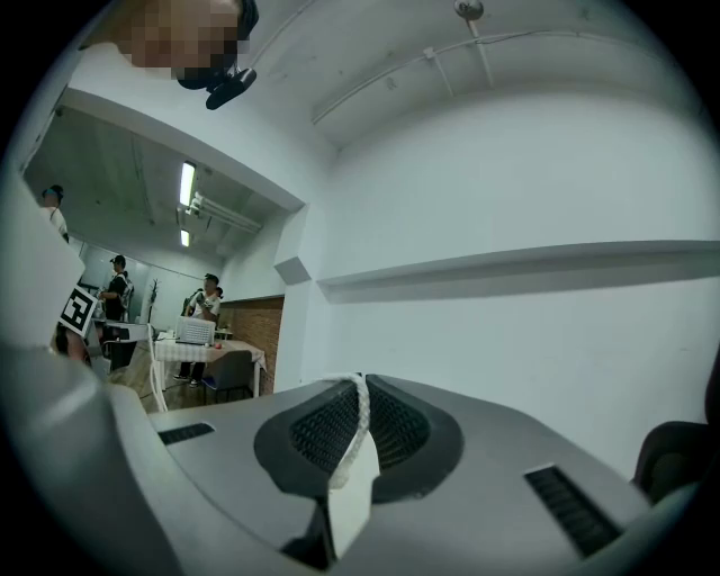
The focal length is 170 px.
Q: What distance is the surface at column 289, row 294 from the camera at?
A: 143 centimetres
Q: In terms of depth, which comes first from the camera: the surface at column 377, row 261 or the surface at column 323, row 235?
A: the surface at column 377, row 261
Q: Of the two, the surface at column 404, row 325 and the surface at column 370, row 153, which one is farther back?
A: the surface at column 370, row 153
